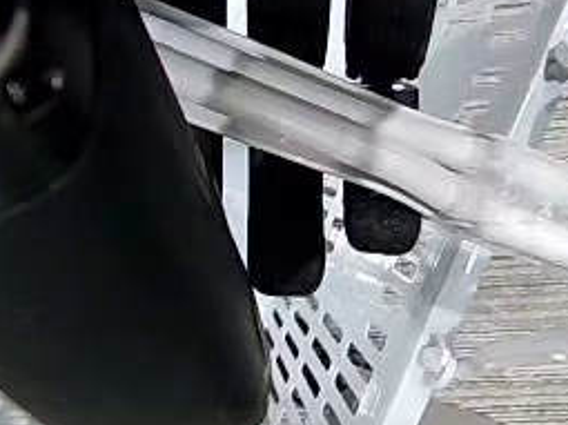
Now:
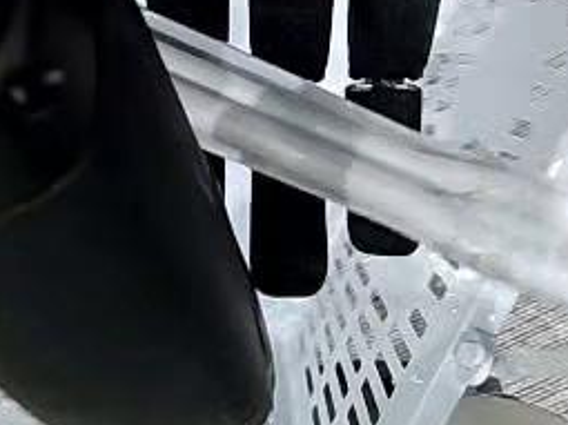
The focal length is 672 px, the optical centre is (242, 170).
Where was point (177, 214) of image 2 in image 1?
on the gripper
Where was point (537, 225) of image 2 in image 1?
moved
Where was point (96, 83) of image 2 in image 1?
on the gripper
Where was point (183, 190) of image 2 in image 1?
on the gripper
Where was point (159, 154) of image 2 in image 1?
on the gripper
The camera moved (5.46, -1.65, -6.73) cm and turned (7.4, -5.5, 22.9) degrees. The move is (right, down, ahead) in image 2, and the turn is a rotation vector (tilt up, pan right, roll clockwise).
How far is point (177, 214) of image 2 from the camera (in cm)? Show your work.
Same point in image 1: it moves with the camera, so can't triangulate
Depth ≈ 7.4 cm
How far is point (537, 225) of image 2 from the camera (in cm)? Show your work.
Same point in image 1: it moved, so can't triangulate
Depth ≈ 11.0 cm
